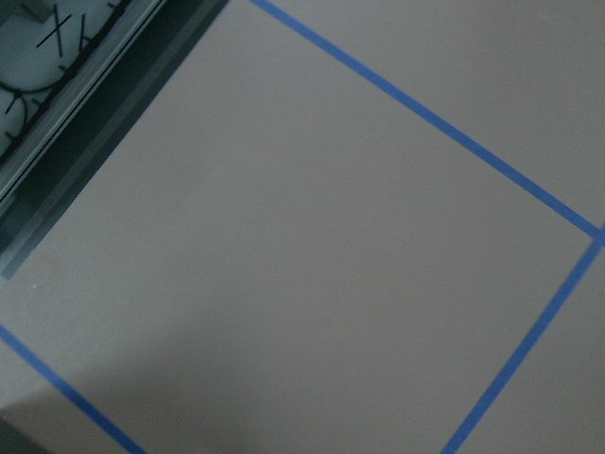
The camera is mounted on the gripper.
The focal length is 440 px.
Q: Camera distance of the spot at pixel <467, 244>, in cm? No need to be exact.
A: 39
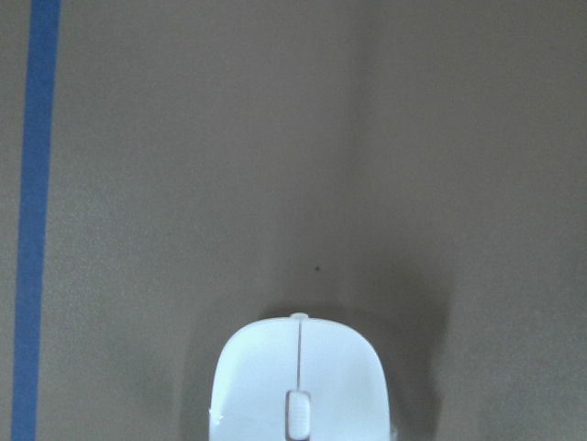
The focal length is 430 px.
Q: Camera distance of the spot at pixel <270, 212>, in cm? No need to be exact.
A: 16
